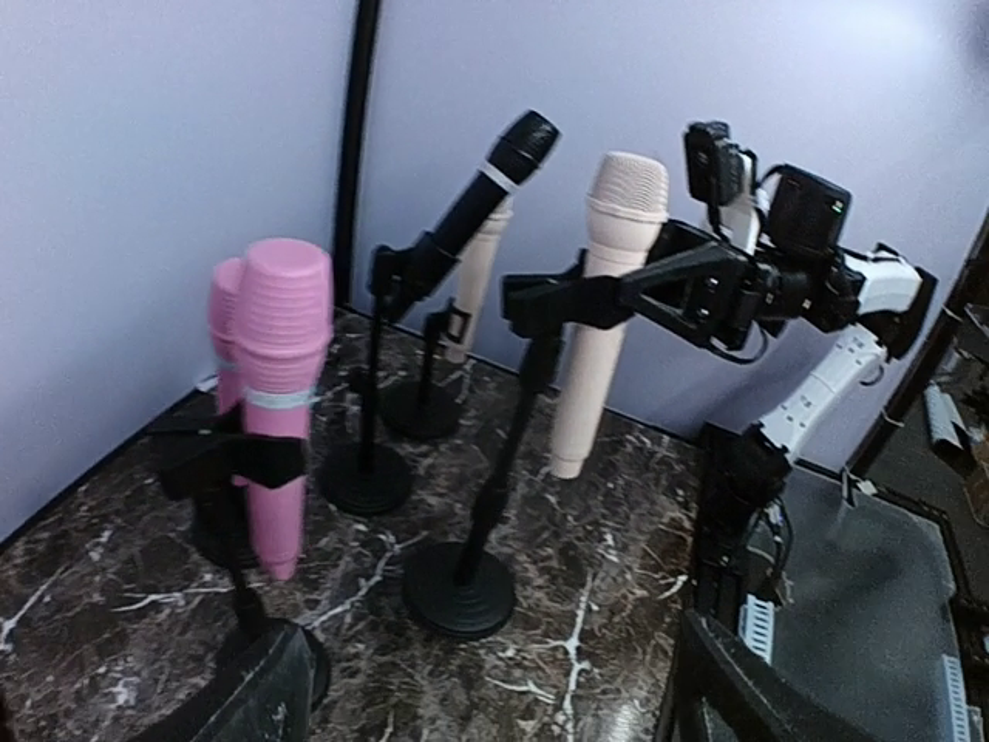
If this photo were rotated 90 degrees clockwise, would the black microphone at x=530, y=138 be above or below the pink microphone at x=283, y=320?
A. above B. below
B
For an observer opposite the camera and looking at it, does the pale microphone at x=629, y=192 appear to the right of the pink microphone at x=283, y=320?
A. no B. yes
A
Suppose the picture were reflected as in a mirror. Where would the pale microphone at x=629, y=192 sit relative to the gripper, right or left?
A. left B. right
A
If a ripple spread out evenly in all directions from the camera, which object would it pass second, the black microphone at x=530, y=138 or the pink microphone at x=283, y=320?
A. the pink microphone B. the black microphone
B
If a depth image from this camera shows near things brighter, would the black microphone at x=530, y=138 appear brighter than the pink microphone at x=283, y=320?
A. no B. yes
A
